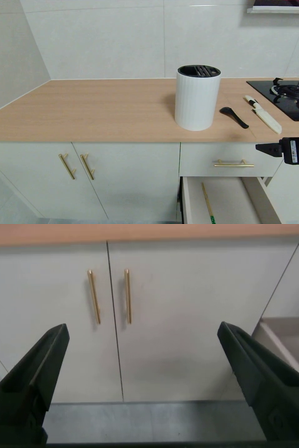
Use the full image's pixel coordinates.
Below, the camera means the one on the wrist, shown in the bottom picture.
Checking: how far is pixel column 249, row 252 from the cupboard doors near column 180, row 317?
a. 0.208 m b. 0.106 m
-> a
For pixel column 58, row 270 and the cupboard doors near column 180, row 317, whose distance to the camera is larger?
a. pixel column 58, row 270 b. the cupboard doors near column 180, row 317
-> b
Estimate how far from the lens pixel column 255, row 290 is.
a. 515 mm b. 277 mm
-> a
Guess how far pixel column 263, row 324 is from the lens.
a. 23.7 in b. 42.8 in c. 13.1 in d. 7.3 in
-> a
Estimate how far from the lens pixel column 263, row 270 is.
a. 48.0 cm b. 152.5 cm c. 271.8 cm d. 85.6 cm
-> a
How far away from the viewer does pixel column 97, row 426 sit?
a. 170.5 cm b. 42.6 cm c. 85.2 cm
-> c
